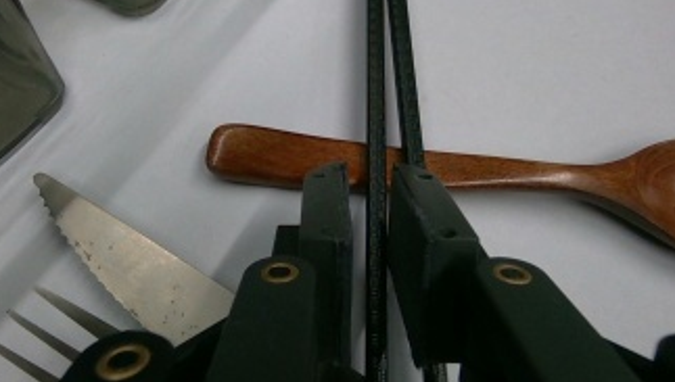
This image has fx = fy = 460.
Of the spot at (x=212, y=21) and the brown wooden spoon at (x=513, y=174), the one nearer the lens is the brown wooden spoon at (x=513, y=174).
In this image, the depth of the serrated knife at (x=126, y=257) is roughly 10.7 cm.
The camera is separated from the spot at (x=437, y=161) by 12.5 cm.
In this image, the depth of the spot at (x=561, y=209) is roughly 13.7 cm.
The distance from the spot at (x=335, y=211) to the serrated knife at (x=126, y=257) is 5.7 cm.
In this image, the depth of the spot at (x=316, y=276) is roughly 7.0 cm.
